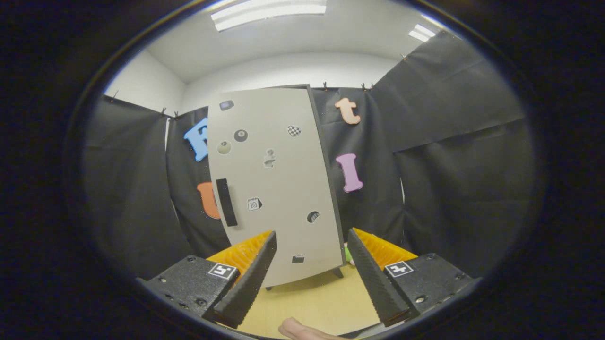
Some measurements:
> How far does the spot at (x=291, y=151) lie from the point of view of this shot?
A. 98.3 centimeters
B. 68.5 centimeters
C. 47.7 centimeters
C. 47.7 centimeters
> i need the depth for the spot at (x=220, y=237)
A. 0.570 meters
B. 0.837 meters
B. 0.837 meters
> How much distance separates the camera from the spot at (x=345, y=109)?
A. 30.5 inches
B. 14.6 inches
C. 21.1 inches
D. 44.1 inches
D. 44.1 inches
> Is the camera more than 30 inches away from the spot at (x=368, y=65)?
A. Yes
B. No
A. Yes
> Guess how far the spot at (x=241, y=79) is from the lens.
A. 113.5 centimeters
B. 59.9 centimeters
A. 113.5 centimeters
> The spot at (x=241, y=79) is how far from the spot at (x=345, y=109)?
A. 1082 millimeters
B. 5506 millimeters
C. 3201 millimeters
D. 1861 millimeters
A. 1082 millimeters
